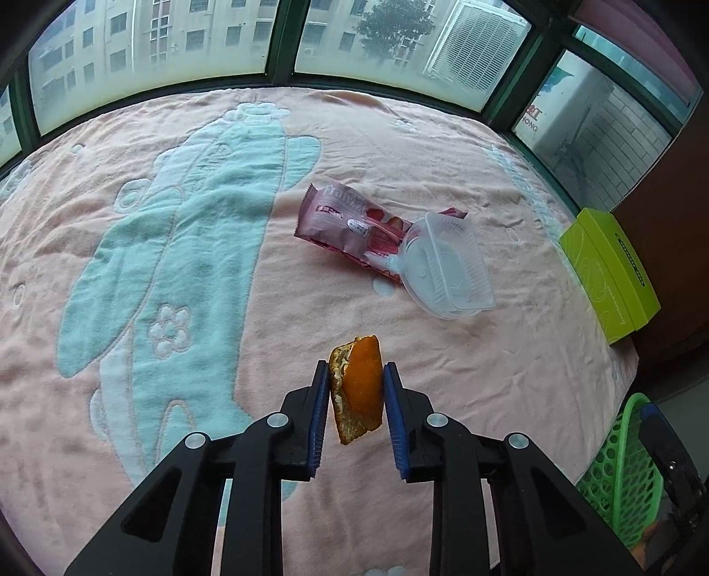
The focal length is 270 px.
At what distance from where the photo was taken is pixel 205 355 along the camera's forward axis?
0.159 m

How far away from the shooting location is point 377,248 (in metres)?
0.225

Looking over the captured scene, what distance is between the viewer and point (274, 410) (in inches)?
6.12

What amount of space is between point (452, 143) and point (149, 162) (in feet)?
1.608

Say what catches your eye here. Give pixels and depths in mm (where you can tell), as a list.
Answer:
- pink snack wrapper (346, 222): 212 mm
- clear plastic container (448, 266)
- pink blanket (177, 399): 141 mm
- basket (629, 465)

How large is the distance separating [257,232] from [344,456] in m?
0.185

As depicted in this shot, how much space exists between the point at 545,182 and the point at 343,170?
23.07 inches

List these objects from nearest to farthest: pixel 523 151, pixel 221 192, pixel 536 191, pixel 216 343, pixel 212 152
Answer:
pixel 216 343 < pixel 221 192 < pixel 212 152 < pixel 536 191 < pixel 523 151

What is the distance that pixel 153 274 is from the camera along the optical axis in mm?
174

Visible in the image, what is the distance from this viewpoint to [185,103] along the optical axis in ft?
0.985

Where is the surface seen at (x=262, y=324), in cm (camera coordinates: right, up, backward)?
(-6.3, -1.5, -18.1)

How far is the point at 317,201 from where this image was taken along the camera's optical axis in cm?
21.4

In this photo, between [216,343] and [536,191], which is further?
[536,191]

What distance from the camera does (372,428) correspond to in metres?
0.114

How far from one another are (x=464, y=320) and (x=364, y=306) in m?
0.093

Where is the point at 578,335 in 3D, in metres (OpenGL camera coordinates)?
(0.297, -0.044, -0.269)

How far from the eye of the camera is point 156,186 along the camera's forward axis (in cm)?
21.3

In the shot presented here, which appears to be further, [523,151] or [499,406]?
[523,151]
